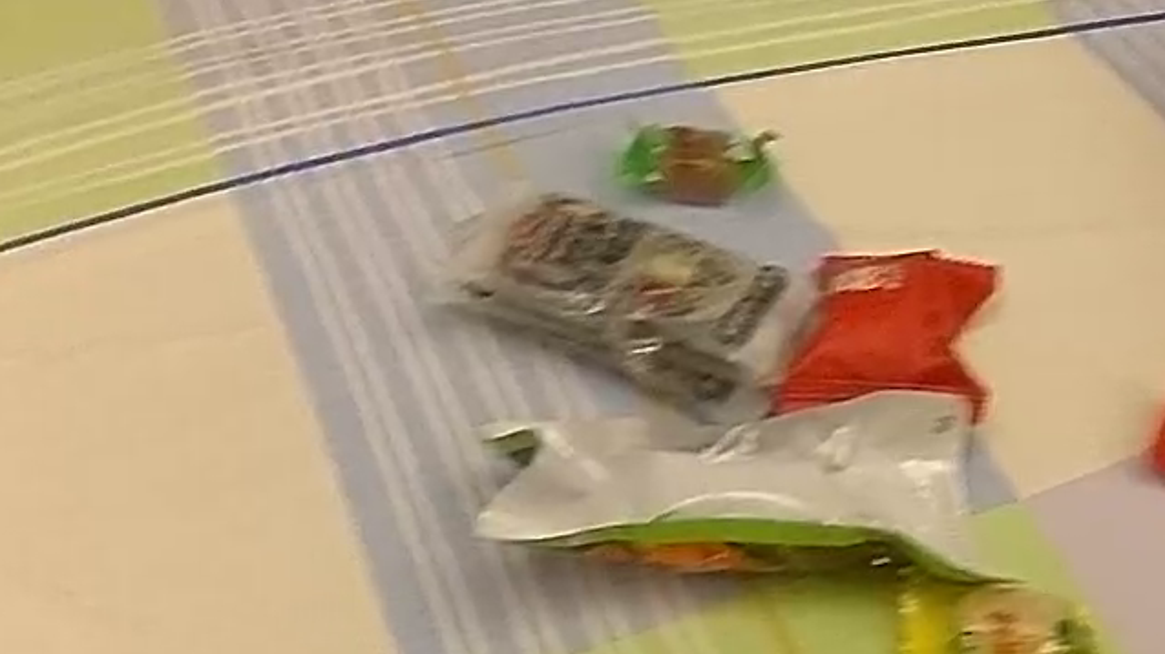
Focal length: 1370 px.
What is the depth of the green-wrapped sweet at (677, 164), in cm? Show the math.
True size ≈ 4.4 cm
Edges: (616, 161), (774, 169)
Apparent size = √((774 - 616)² + (169 - 161)²) = 158 px
Distance = focal length · true size / apparent size = 1370 · 4.4 / 158 = 38.2 cm
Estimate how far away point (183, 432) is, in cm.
29.7
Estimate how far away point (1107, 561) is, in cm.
31.3
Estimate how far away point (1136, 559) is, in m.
0.314
